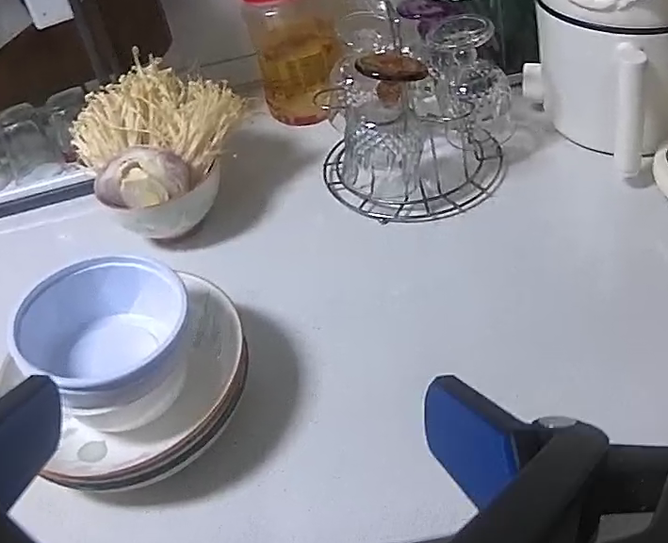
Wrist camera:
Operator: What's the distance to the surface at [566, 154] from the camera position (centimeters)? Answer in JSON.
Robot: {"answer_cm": 63.5}
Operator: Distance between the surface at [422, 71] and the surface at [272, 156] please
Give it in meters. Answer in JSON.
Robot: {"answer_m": 0.228}
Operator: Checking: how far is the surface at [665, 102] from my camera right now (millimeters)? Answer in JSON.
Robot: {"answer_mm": 560}
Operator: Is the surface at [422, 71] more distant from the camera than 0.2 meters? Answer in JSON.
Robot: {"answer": true}
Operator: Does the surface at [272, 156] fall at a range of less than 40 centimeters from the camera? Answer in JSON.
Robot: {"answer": false}
